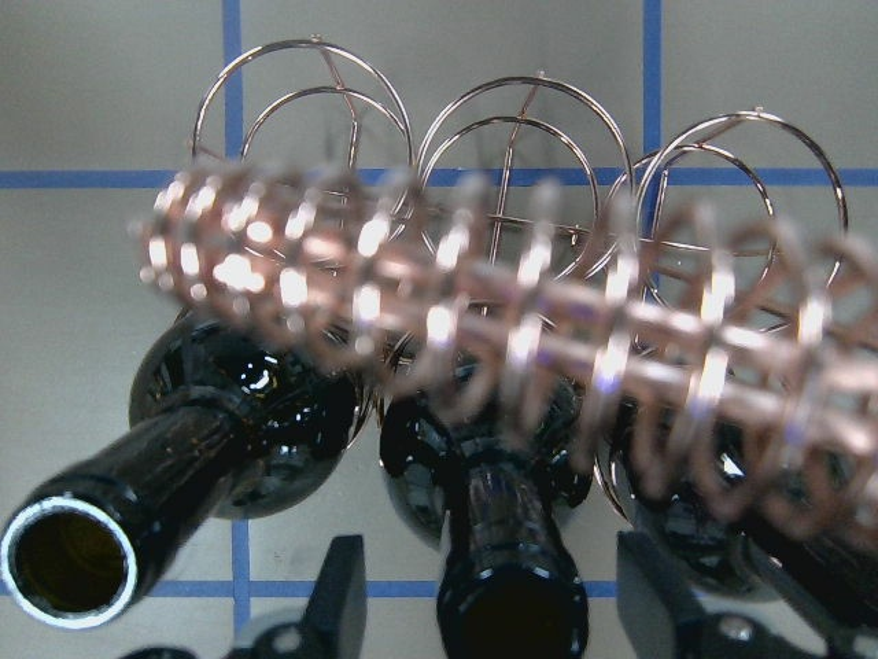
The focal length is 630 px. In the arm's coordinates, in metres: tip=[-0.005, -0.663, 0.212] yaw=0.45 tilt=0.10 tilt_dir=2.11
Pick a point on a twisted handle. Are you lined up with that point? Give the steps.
Twisted handle: at (480, 316)
Going straight down, the gripper lands at: (489, 564)
Gap right in the image ≈ -0.007 m
Gap up in the image ≈ 0.059 m
Image right, in the arm's axes = (cos(yaw), sin(yaw)) = (cos(0.45), sin(0.45)) = (0.900, 0.435)
Image up, in the arm's axes = (-sin(yaw), cos(yaw)) = (-0.435, 0.900)
Move = gap right · image right + gap up · image up = -0.007 · (0.900, 0.435) + 0.059 · (-0.435, 0.900) = (-0.032, 0.050) m
Goal = tip + move = (-0.005, -0.663) + (-0.032, 0.050) = (-0.037, -0.613) m
Distance to move = √((-0.032)² + 0.050²) = 0.059 m
Lined up (within 0.02 m)? 0.059 ≥ 0.02, so no
